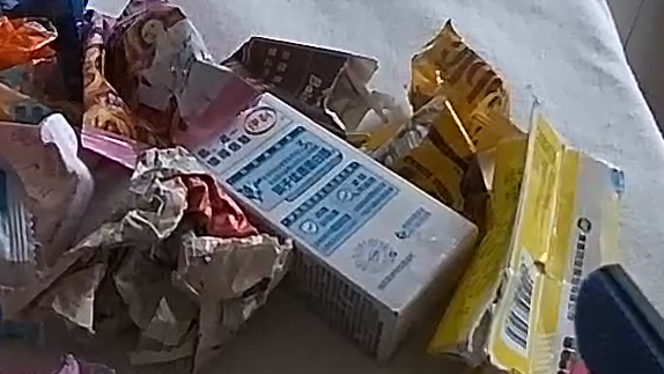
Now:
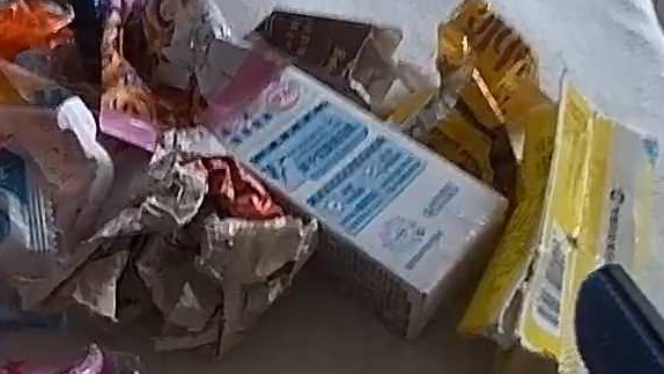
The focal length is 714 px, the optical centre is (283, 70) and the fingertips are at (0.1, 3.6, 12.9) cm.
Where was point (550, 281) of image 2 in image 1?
[518, 304]
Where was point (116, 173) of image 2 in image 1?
[96, 188]
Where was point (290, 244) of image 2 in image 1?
[267, 262]
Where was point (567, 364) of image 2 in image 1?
out of view
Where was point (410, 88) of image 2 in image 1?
[383, 118]
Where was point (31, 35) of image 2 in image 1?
[15, 52]
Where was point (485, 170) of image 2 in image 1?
[455, 199]
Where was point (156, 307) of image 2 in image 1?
[132, 321]
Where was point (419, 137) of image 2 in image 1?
[391, 164]
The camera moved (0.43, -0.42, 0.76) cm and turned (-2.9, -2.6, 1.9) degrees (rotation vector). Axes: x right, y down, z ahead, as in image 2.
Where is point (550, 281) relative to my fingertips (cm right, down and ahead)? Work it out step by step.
In image 1: (518, 304)
Lens distortion: large, but it has little effect on this depth
Corrected for the turn = (518, 304) rotated by (2.9, 2.6, -1.9) degrees = (558, 260)
Disparity in y = 260 - 281 = -21 px
Pixels from centre = 260 - 70 = 190 px
Depth = (focal length * move down - pixels from centre * move ahead) / disparity = (714 * (-0.42) - 190 * 0.76) / (-21) = (-299.88 - 144.4) / (-21) = -444.28 / (-21) = 21.2 cm
Right of the camera ~ 8.6 cm
Down from the camera ~ 6.8 cm
From the fingertips = (right, down, depth) - fingertips = (8.6, 6.8, 21.2) - (0.1, 3.6, 12.9) = (8.5, 3.2, 8.3) cm
If I closed now, would that point be between the fingertips? no
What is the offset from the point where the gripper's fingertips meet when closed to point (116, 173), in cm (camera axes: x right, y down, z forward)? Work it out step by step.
In image 1: (96, 188)
Lens distortion: too large to triangulate
Depth by eye ~ 25.6 cm
Right of the camera ~ -6.2 cm
Down from the camera ~ 3.8 cm
From the fingertips = (right, down, depth) - fingertips = (-6.2, 3.8, 25.6) - (0.1, 3.6, 12.9) = (-6.3, 0.2, 12.7) cm
If I closed now, would that point be between the fingertips? no
